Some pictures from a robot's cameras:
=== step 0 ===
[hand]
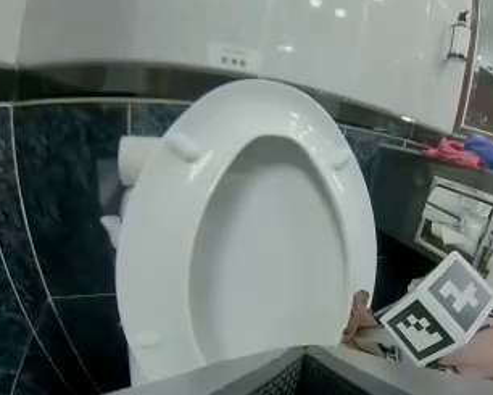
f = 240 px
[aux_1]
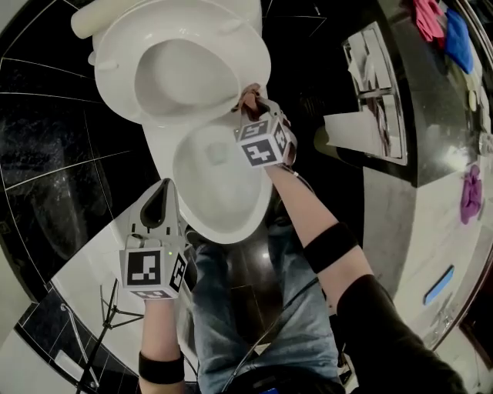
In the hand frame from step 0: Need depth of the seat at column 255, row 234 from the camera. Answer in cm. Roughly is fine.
roughly 32 cm
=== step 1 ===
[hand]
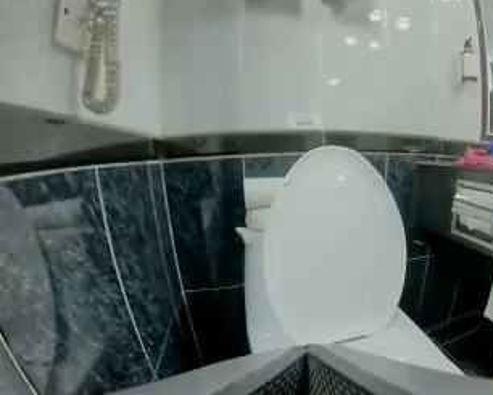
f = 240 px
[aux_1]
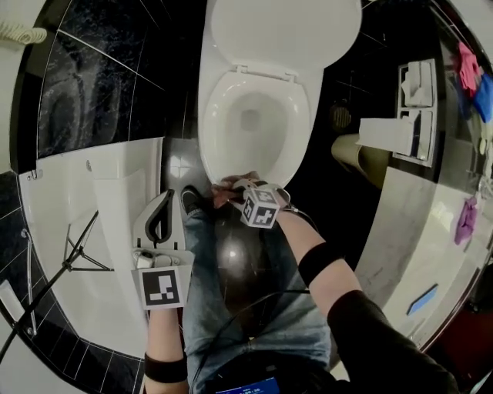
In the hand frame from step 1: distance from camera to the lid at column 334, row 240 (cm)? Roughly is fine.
roughly 50 cm
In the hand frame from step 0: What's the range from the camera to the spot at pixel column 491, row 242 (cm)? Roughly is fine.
roughly 29 cm
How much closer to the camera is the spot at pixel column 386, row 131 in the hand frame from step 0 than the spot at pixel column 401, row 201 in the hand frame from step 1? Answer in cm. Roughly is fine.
15 cm
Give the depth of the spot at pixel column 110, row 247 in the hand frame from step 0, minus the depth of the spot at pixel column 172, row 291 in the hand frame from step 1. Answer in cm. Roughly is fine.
-17 cm
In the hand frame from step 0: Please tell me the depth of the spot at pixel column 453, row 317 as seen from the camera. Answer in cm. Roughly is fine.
roughly 14 cm
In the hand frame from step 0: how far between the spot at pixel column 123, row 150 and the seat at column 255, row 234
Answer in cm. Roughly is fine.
roughly 25 cm
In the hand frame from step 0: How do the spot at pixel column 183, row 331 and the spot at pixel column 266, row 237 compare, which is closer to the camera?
the spot at pixel column 183, row 331
